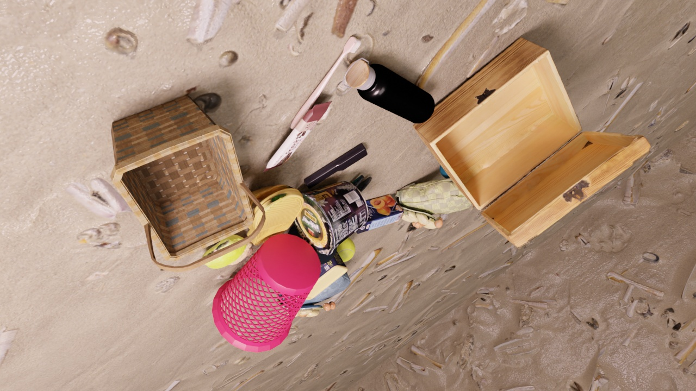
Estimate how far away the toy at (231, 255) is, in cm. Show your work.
Endpoints: (205, 265), (251, 244)
True size: about 10.1 cm
Apparent size = sqrt((251 - 205)^2 + (265 - 244)^2) = 51 px
Focal length: about 500 px
Depth = focal length * true size / apparent size = 500 * 10.1 / 51 = 99.0 cm
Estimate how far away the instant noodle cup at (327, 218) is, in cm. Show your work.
Endpoints: (302, 237), (358, 188)
True size: about 15.1 cm
Apparent size = sqrt((358 - 302)^2 + (237 - 188)^2) = 74 px
Depth = focal length * true size / apparent size = 500 * 15.1 / 74 = 102.0 cm
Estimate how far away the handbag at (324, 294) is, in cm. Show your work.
Endpoints: (297, 317), (350, 279)
True size: about 17.3 cm
Apparent size = sqrt((350 - 297)^2 + (317 - 279)^2) = 65 px
Depth = focal length * true size / apparent size = 500 * 17.3 / 65 = 133.1 cm
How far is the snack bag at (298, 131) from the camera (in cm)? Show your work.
Endpoints: (326, 102), (268, 169)
True size: about 14.7 cm
Apparent size = sqrt((326 - 268)^2 + (169 - 102)^2) = 89 px
Depth = focal length * true size / apparent size = 500 * 14.7 / 89 = 82.6 cm
